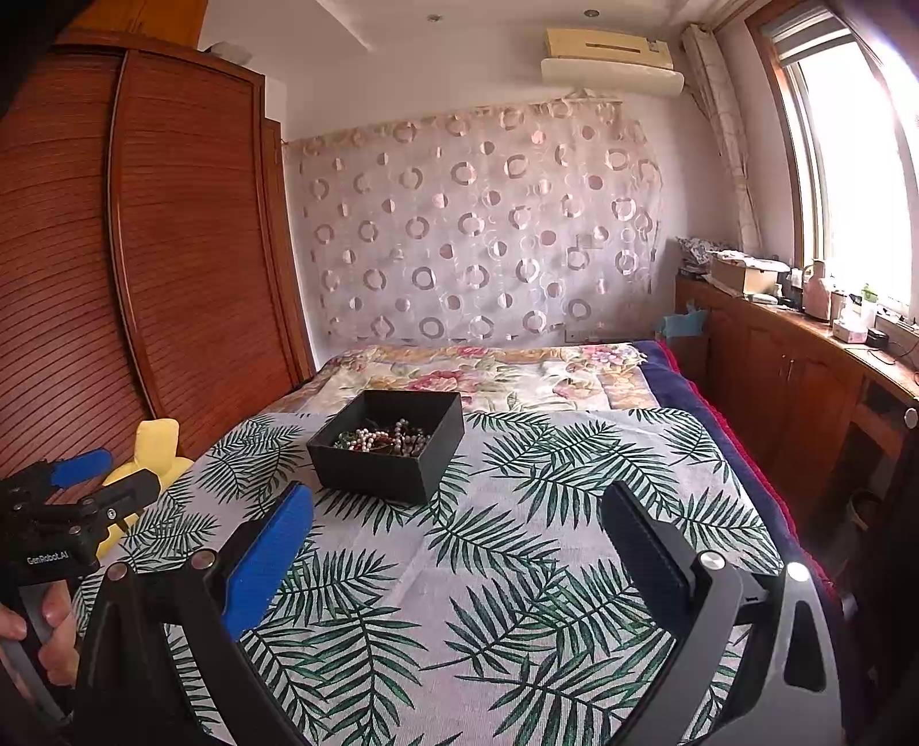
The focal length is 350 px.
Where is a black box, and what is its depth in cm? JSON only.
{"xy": [397, 477], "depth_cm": 31.3}
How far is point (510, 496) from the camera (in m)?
0.320
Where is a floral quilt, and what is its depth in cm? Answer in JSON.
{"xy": [591, 376], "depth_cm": 121.5}
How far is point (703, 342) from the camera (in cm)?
154.0
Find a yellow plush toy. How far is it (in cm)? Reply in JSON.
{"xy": [158, 436], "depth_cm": 52.7}
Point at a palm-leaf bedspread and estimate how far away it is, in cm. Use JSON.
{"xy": [483, 615], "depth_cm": 20.9}
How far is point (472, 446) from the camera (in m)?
0.404
